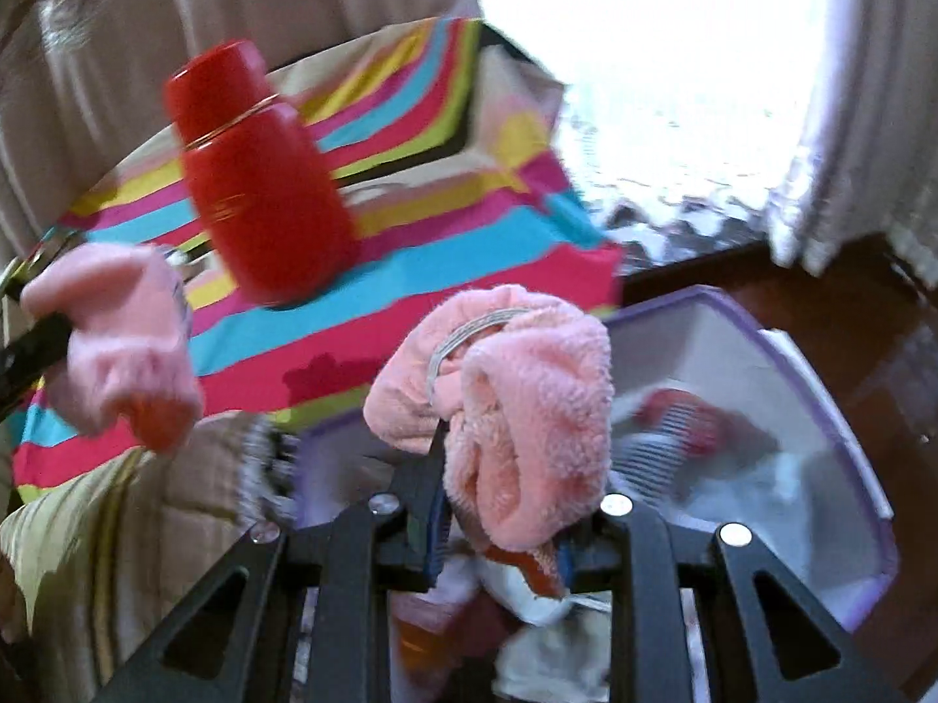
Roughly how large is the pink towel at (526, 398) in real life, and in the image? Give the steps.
Real size ≈ 5.5 cm
Endpoints: (452, 505), (586, 314)
Apparent size = sqrt((586 - 452)^2 + (505 - 314)^2) = 233 px
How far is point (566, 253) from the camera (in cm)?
30.6
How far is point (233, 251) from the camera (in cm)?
27.1
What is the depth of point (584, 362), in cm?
8.7
